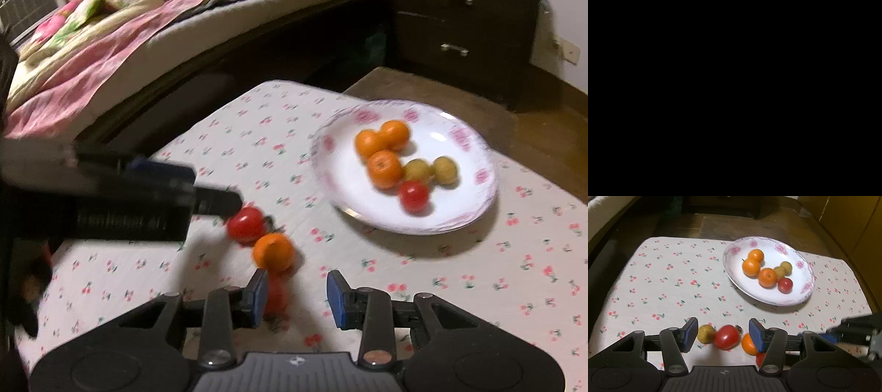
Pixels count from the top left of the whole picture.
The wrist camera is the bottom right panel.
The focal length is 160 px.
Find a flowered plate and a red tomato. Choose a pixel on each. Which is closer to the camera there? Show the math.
Flowered plate: at (804, 288), depth: about 27.9 cm
Red tomato: at (726, 337), depth: about 20.1 cm
Compare the depths: 20.1 < 27.9
Closer to the camera: red tomato
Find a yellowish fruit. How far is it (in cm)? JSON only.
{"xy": [706, 333], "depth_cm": 20.5}
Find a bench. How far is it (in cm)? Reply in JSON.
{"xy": [661, 277], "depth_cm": 28.2}
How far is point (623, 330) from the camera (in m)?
0.201
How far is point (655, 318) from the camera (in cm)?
22.7
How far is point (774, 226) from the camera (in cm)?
49.7
